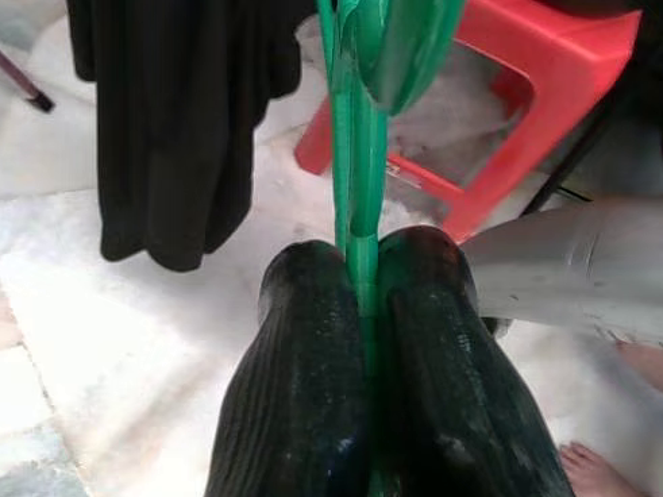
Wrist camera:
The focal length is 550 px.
Operator: Between the spot at pixel (416,197) and the spot at pixel (37,37), what's the distance? Give it in centimeters. Tell me briefly.
Robot: About 70.5 cm.
Operator: Next, the distance between the spot at pixel (477,210) and the spot at pixel (377,193). Give it in centimeters. Tell me briefly.
Robot: Looks like 81.9 cm.
Operator: I need to know: is the spot at pixel (404,149) over 40 cm from the camera? Write 1 for yes and 0 for no.
Robot: 1
Operator: Who's farther from the camera here, the spot at pixel (377,193) or the spot at pixel (416,197)? Tell me briefly.
Robot: The spot at pixel (416,197) is the more distant one.
Operator: Which one's nearer, the spot at pixel (477,210) or the spot at pixel (84,478)? Tell me briefly.
Robot: Going with the spot at pixel (84,478).
Operator: how far is it the spot at pixel (84,478) to the spot at pixel (101,299)
Give it in centimeters. Tell me briefly.
Robot: Just about 24.3 cm.
Operator: Let me know the depth of the spot at pixel (101,299). Give it in centimeters. Tell me briefly.
Robot: 80.6 cm or so.
